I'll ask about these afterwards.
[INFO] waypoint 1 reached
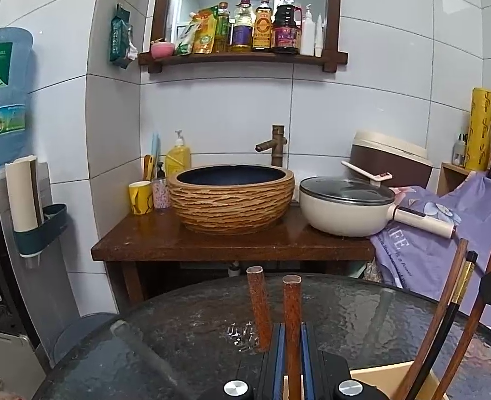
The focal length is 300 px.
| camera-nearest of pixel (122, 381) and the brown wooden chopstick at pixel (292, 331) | The brown wooden chopstick at pixel (292, 331). |
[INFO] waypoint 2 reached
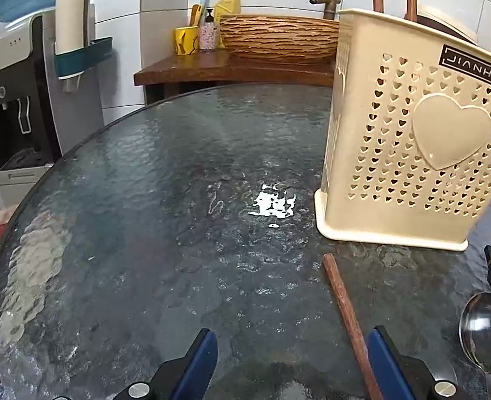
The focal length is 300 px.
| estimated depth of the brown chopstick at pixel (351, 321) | 149 mm. |
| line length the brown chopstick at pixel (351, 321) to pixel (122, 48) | 941 mm. |
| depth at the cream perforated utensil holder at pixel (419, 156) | 158 mm. |
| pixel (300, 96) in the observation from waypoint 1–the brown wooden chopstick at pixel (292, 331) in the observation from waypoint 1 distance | 1101 mm. |
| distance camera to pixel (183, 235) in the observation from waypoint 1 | 840 mm. |
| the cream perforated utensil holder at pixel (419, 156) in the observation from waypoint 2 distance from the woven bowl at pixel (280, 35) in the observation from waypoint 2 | 670 mm. |
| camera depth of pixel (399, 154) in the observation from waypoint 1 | 888 mm. |
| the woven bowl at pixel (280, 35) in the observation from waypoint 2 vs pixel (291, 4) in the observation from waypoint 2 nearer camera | The woven bowl at pixel (280, 35) in the observation from waypoint 2. |
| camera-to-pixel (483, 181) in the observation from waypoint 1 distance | 826 mm. |
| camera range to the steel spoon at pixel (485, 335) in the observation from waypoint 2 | 117 mm. |
